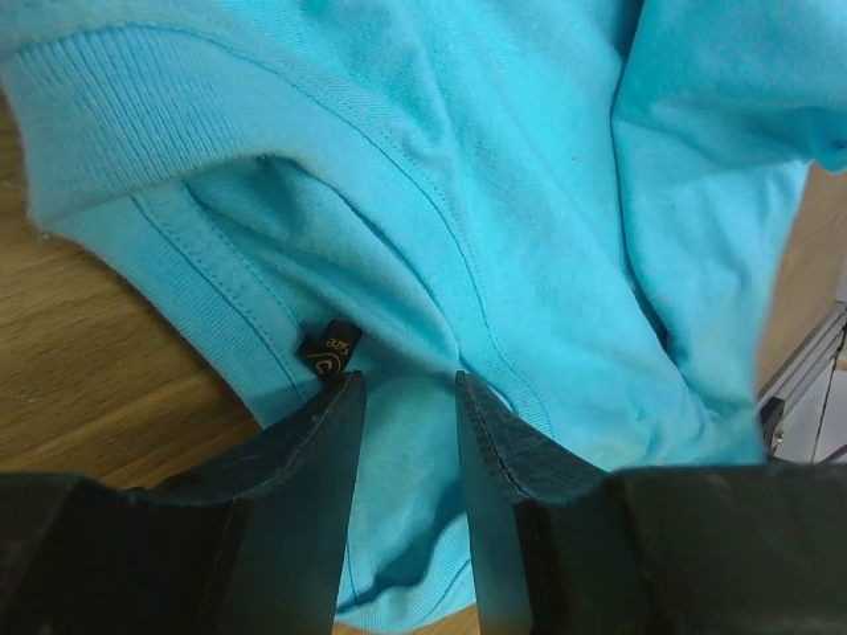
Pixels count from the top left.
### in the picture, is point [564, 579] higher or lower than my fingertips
lower

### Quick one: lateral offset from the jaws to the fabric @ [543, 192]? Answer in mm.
44 right

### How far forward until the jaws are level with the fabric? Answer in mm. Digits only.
58

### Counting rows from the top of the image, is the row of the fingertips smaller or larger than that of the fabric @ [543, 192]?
larger

